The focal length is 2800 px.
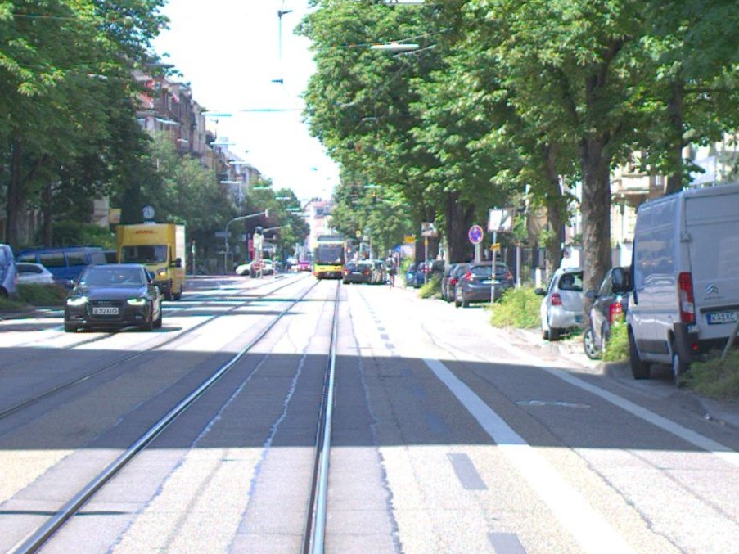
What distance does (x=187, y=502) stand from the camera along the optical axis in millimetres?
17057

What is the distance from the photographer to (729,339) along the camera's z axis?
1336 inches

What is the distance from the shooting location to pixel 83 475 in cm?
1889

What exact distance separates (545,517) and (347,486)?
2595 millimetres

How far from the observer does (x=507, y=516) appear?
1623 centimetres

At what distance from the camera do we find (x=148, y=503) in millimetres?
17001

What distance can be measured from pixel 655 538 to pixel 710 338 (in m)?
18.6

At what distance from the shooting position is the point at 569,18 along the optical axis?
4252 centimetres

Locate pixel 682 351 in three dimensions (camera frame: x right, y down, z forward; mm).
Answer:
(4045, 952, 36245)

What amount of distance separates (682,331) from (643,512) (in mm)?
19270

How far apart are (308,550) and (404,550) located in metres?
0.50

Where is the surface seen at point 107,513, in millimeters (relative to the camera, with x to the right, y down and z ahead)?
(-1522, 1362, 16282)

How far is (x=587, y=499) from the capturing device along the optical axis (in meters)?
17.7

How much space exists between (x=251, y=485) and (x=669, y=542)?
3.73 metres

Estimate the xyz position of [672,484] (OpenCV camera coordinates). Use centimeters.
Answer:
(209, 142, 1933)

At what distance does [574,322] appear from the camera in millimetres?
55031

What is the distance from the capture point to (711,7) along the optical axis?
31.5 metres
